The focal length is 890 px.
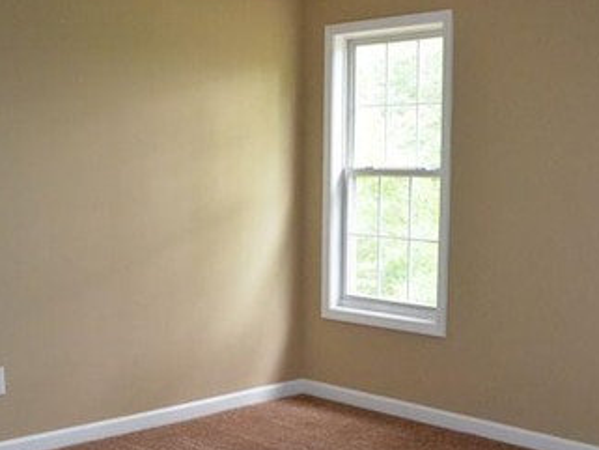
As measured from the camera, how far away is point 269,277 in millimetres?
5183

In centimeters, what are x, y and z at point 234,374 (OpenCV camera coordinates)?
(-36, 84, 502)

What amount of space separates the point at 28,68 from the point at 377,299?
2203 mm

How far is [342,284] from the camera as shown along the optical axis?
521cm

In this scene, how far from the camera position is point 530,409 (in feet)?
13.9

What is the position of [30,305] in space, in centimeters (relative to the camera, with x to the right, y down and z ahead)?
(-124, 37, 422)

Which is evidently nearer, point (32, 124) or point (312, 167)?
point (32, 124)

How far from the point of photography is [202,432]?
179 inches

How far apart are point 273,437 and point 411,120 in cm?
185

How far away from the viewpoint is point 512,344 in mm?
4314

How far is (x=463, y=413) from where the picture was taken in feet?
14.8

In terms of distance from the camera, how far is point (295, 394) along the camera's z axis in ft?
17.3

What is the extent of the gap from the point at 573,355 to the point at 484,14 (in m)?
1.74

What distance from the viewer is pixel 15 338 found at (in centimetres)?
417

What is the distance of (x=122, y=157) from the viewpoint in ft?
14.8

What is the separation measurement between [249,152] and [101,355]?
1389 millimetres

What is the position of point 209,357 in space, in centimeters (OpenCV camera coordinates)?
(-49, 73, 490)

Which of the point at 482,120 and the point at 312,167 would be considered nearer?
the point at 482,120

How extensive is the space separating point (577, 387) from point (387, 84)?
77.4 inches

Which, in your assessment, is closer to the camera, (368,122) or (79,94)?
(79,94)

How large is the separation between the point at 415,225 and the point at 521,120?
2.94 ft
